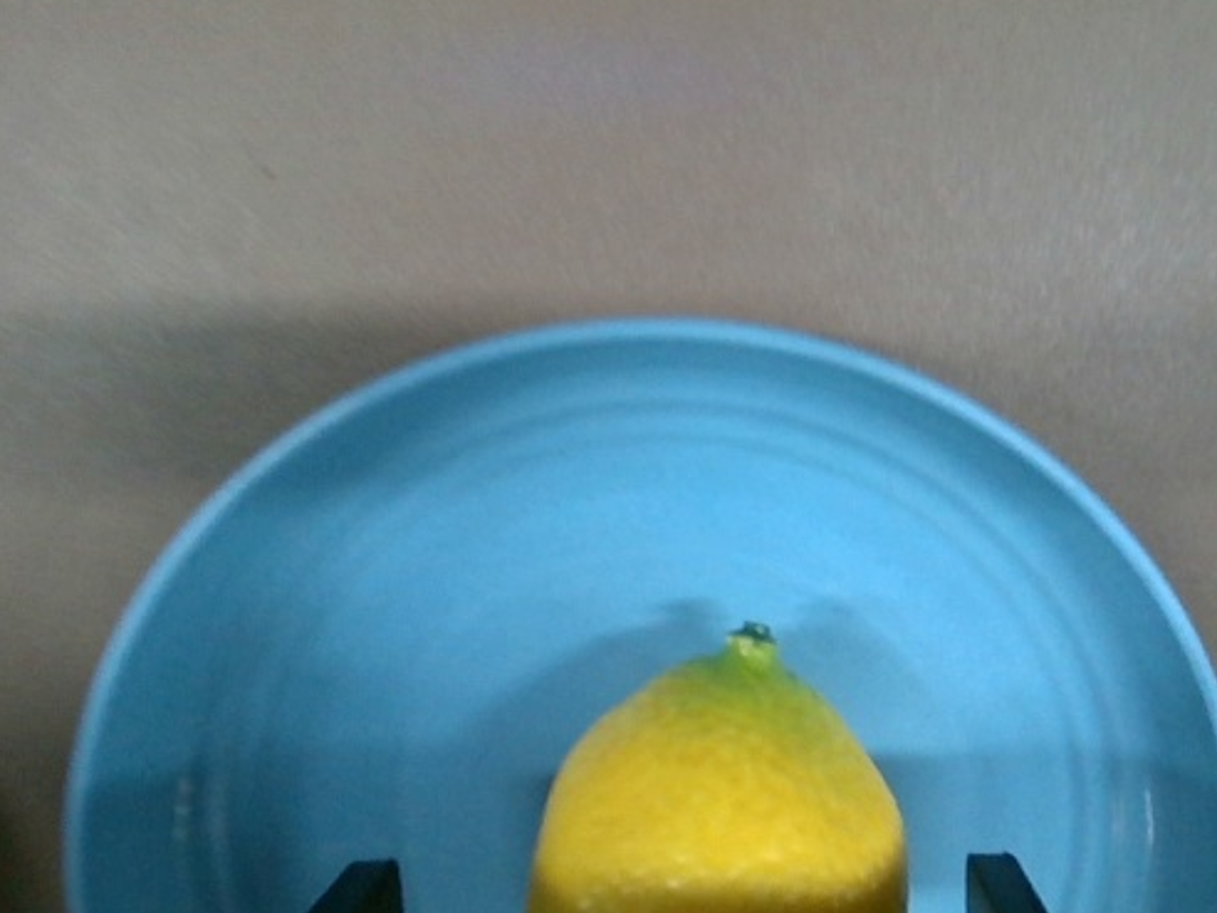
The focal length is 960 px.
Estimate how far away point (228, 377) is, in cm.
17.3
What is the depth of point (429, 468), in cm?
16.6
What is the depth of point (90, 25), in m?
0.160
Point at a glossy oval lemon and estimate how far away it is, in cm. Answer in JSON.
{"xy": [716, 889], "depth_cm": 13.3}
